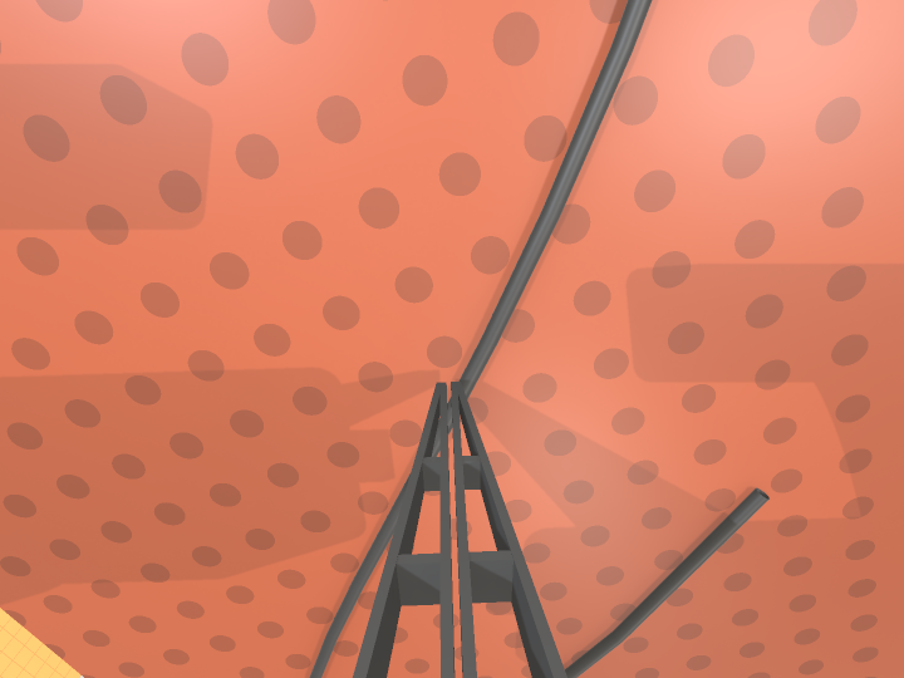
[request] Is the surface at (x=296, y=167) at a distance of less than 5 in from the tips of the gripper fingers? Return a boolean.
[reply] true
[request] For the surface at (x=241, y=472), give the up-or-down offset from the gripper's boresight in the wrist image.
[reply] down 1.2 in
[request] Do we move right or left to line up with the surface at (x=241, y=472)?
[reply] left
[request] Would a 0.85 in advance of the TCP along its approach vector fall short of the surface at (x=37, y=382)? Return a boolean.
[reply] false
